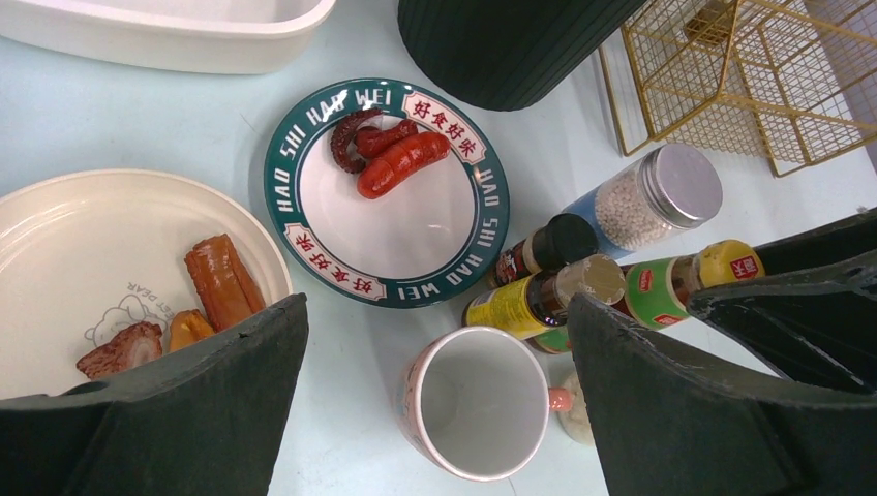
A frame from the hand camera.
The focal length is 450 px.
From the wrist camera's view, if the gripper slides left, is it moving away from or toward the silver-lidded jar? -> away from
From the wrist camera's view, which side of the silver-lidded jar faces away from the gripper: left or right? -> right
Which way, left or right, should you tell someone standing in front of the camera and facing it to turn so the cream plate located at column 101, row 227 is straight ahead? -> right
